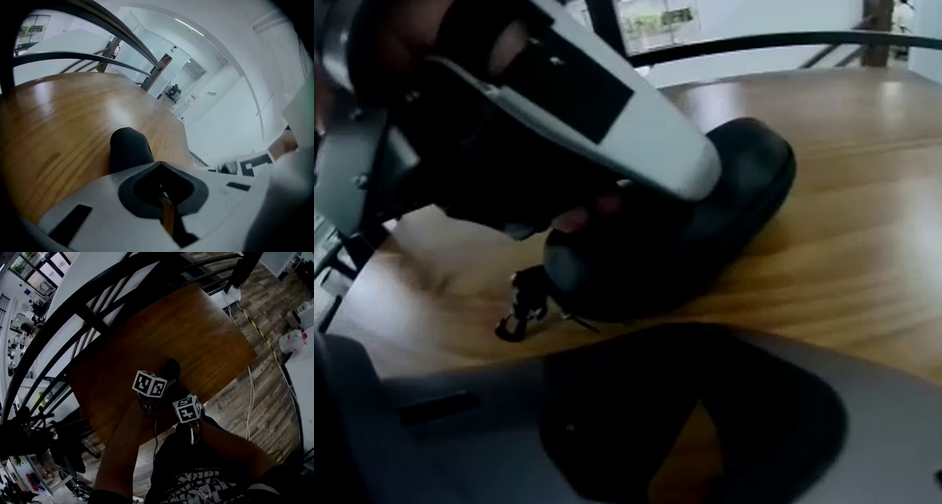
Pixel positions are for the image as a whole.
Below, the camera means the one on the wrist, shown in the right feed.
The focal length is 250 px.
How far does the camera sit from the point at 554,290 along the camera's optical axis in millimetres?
126

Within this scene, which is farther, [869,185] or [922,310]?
[869,185]

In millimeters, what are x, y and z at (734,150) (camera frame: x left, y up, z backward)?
(-53, 51, -111)

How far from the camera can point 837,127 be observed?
0.178m

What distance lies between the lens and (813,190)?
144mm

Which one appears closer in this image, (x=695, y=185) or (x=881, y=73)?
(x=695, y=185)

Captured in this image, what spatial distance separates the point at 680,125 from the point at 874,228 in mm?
137

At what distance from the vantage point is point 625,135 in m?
0.086

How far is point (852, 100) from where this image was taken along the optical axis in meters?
0.202

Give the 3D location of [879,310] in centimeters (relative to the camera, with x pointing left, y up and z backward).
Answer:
(-11.7, -3.5, -8.4)

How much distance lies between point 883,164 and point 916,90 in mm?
293

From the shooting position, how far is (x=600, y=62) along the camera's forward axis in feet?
0.237

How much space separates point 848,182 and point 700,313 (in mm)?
148

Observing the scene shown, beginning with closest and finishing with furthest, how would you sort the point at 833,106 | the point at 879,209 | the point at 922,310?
the point at 922,310, the point at 879,209, the point at 833,106

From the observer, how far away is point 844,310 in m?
0.094

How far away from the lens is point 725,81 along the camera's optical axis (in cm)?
35.8

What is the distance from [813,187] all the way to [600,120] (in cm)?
15.8

